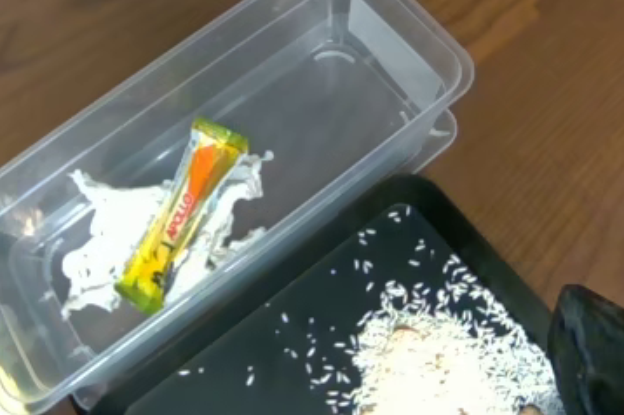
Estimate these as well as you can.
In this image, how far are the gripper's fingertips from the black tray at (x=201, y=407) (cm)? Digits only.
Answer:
31.1
